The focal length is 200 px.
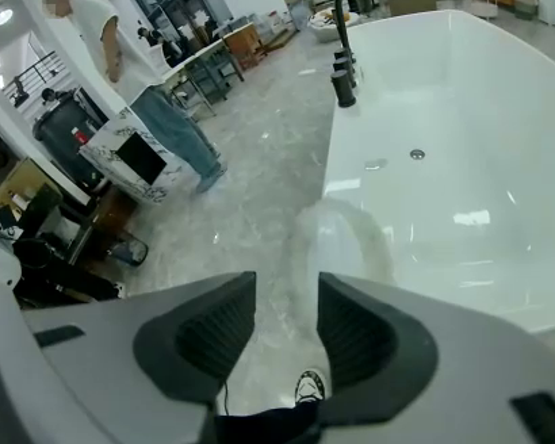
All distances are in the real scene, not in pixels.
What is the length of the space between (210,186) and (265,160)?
0.48 meters

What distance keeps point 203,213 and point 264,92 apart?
1732 mm

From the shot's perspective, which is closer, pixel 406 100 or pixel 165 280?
pixel 406 100

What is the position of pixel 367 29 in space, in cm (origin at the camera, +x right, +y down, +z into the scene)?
(52.5, -108.3, 78.0)

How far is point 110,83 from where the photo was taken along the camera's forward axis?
831mm

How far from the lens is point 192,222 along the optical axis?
4.574ft

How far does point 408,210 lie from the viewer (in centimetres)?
69.1

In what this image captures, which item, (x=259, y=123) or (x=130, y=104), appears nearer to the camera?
(x=130, y=104)

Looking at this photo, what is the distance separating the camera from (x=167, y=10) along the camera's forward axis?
414.2cm

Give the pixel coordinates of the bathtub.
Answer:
[500, 164]

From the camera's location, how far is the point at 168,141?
3.907 ft

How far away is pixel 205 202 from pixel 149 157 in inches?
29.59

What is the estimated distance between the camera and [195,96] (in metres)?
2.45

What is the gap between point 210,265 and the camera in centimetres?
113.5

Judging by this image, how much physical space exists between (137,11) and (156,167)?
848.4cm

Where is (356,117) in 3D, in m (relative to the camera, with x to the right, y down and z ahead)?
(0.185, -0.237, 0.410)

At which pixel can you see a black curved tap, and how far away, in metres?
(341, 26), 0.454 metres

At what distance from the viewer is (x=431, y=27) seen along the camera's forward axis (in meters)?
0.63

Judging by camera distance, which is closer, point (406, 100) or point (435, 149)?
point (435, 149)
